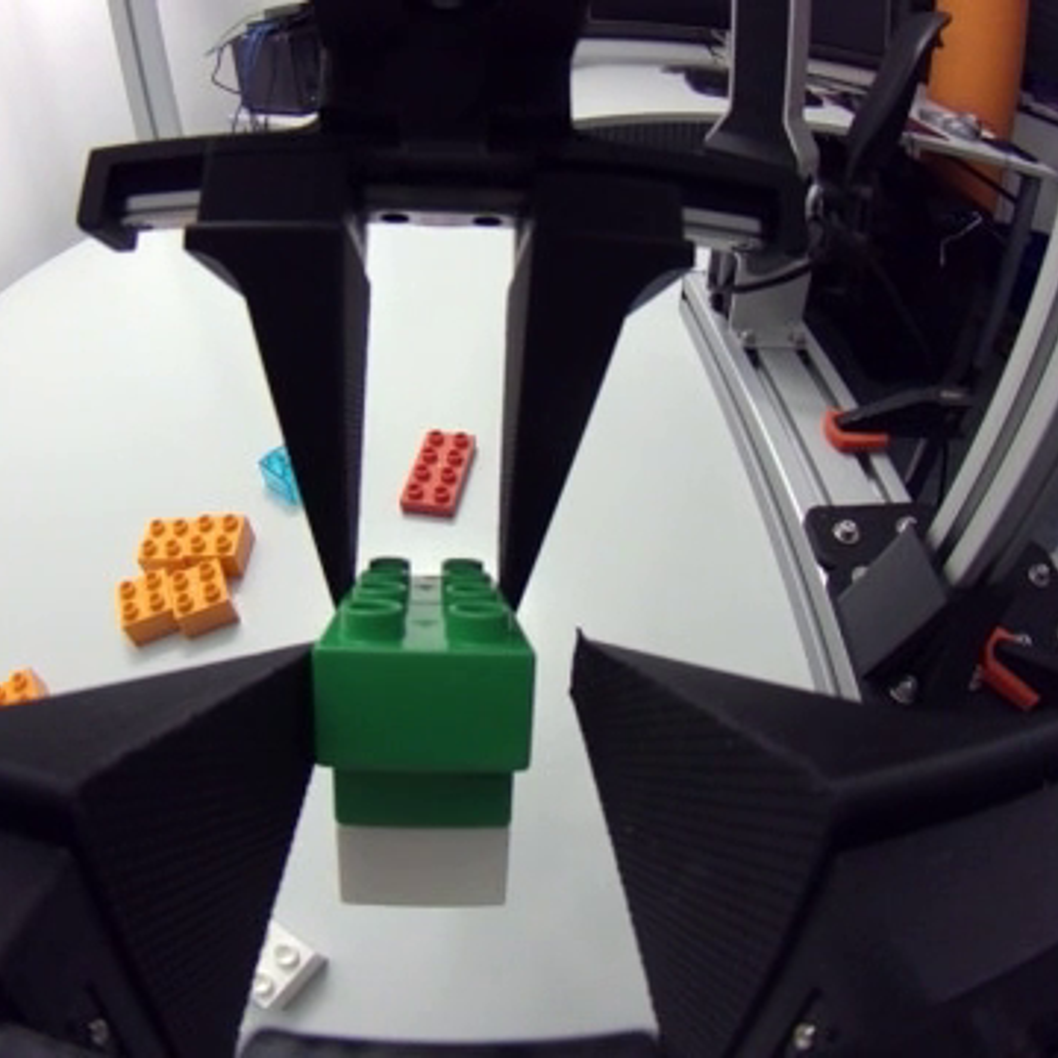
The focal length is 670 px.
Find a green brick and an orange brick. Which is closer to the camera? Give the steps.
Green brick: pixel (424, 659), depth ~ 8.8 cm
Orange brick: pixel (201, 598), depth ~ 32.8 cm
Compare the depths: 8.8 < 32.8
Closer: green brick
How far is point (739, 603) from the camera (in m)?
0.318
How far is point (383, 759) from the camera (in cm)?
8.9
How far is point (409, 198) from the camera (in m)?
0.129
